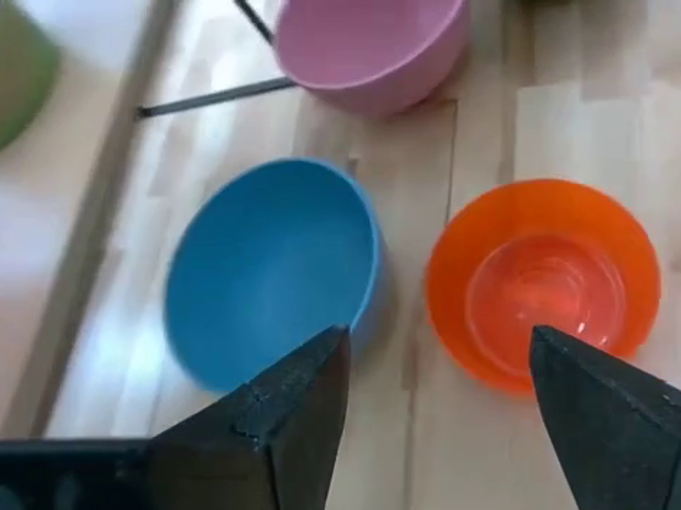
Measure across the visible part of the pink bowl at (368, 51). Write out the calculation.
Physical span ≈ 13.1 cm
Edges: (278, 58), (457, 58)
Span in the image = 457 − 278 = 179 px
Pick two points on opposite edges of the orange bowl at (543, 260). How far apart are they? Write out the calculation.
Physical span ≈ 11.9 cm
Edges: (433, 320), (648, 240)
Span in the image = √((648 − 433)² + (320 − 240)²) = 229 px
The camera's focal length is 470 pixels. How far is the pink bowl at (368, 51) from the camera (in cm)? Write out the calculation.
Distance from the camera = focal length × physical span ÷ span in the image = 470 × 13.1 ÷ 179 = 34.4 cm
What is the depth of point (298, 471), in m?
0.070
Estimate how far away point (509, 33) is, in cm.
35.8
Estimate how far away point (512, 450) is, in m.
0.259
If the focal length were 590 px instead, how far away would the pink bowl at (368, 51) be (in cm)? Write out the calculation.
Distance from the camera = focal length × physical span ÷ span in the image = 590 × 13.1 ÷ 179 = 43.2 cm
